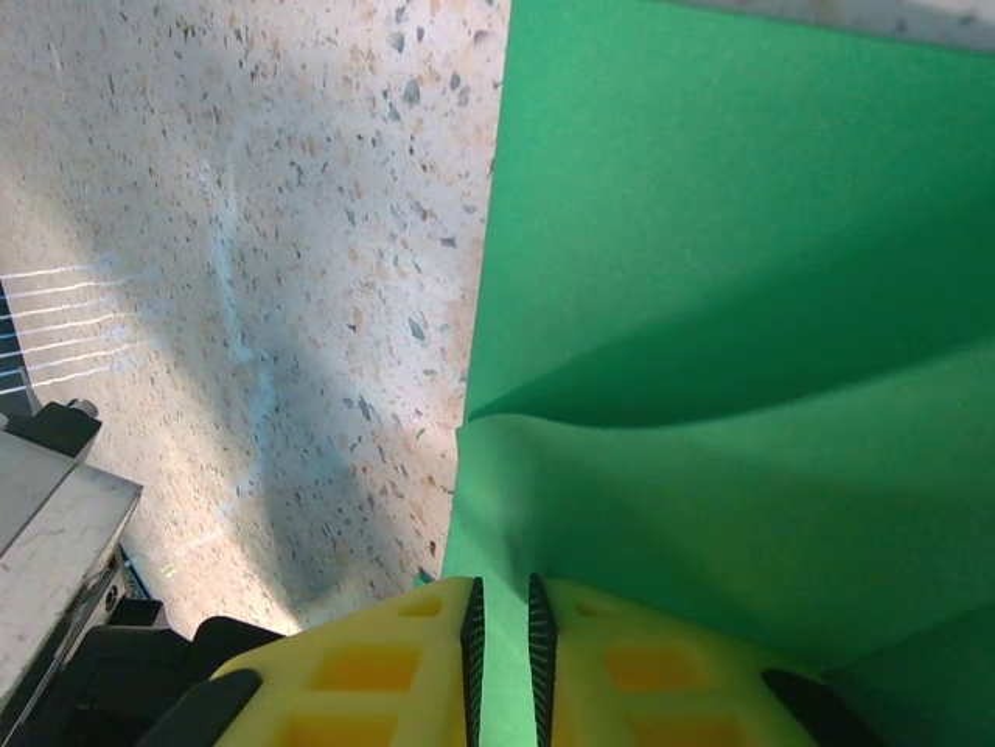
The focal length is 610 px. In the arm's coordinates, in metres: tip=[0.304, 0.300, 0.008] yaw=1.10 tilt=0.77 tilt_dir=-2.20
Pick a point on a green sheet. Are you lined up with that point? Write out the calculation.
Green sheet: at (731, 427)
Spot straight below the gripper: (522, 595)
Offset right in the picture ≈ 0.030 m
Offset up in the picture ≈ 0.039 m
Picture right, in the arm's axes = (cos(yaw), sin(yaw)) = (cos(1.10), sin(1.10)) = (0.454, 0.891)
Picture up, in the arm's axes = (-sin(yaw), cos(yaw)) = (-0.891, 0.454)
Move = offset right · picture right + offset up · picture up = 0.030 · (0.454, 0.891) + 0.039 · (-0.891, 0.454) = (-0.021, 0.044) m
New position = tip + move = (0.304, 0.300) + (-0.021, 0.044) = (0.283, 0.344) m
Length of the move = √((-0.021)² + 0.044²) = 0.049 m
Lined up (within 0.02 m)? 0.049 ≥ 0.02, so no
